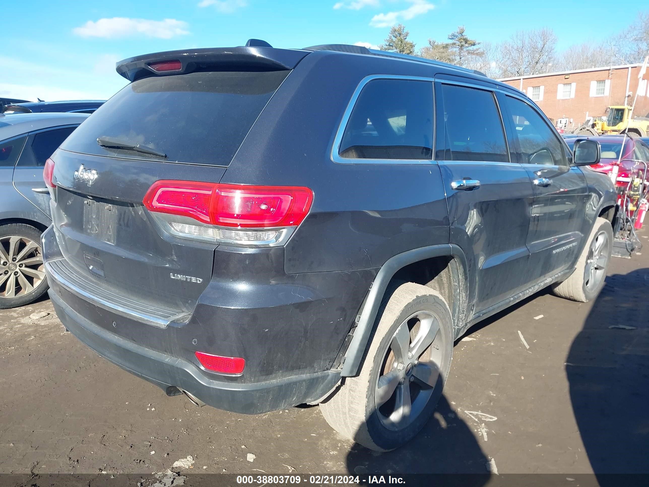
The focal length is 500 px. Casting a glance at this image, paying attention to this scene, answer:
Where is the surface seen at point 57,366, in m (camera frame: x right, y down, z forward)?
(-1.89, 0.87, 3.56)

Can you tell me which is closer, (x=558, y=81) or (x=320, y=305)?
(x=320, y=305)

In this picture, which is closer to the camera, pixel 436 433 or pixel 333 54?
pixel 333 54

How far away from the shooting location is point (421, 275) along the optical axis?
119 inches

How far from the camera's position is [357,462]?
2672mm

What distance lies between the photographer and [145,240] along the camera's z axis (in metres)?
2.16

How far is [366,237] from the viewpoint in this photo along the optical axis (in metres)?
2.23

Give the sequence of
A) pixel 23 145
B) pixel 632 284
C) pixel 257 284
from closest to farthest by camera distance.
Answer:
1. pixel 257 284
2. pixel 23 145
3. pixel 632 284

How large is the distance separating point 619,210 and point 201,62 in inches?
205

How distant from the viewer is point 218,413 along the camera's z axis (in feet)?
10.1

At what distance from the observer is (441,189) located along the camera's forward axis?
2664 mm

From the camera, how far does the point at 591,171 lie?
4715 millimetres

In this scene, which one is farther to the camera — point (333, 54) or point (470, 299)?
point (470, 299)

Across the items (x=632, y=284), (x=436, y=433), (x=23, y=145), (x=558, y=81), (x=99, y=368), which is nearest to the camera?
(x=436, y=433)

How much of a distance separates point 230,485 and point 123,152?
1683 mm

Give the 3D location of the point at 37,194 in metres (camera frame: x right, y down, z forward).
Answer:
(-2.58, -0.44, 4.51)

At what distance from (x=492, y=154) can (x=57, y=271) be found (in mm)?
2695

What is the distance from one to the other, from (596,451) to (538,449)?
32cm

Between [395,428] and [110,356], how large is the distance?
59.5 inches

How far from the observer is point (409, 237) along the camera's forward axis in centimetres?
245

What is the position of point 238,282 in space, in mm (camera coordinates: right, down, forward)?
(-336, 152, 1949)

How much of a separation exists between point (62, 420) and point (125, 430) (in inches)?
16.2

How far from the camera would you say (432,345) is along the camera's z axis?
3.00 m
